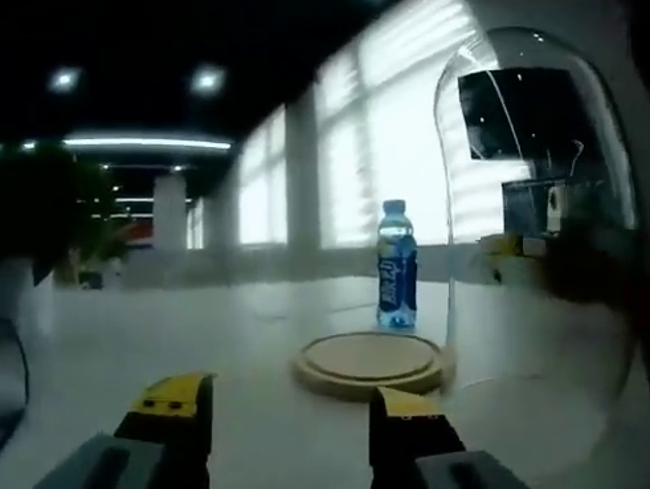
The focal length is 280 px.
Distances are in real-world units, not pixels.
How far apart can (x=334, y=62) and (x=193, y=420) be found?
307.9 centimetres

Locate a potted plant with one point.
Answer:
(19, 219)

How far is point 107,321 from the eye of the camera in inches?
16.40

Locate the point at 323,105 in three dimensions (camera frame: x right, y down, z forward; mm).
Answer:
(15, -1437, 2649)

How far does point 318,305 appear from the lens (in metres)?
0.677

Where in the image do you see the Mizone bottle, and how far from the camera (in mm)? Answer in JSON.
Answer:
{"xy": [397, 267], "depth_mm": 437}

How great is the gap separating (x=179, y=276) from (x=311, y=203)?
196.9 centimetres

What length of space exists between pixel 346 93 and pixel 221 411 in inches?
104.77

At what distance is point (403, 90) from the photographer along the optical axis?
1779 millimetres

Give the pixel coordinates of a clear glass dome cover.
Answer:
(535, 219)

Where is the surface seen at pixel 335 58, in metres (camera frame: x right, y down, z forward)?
(0.159, -1.910, 2.434)

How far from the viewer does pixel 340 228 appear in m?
2.450

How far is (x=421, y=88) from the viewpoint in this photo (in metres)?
1.629

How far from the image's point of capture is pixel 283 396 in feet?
0.702

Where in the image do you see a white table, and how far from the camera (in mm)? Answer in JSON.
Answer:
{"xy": [264, 338], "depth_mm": 394}

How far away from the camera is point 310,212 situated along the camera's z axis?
2.877 meters

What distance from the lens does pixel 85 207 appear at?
0.284 m

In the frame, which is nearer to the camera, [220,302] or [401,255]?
[401,255]

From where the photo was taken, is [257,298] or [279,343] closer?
[279,343]

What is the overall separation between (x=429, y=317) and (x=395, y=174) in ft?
5.191

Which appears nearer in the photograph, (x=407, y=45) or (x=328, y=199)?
(x=407, y=45)
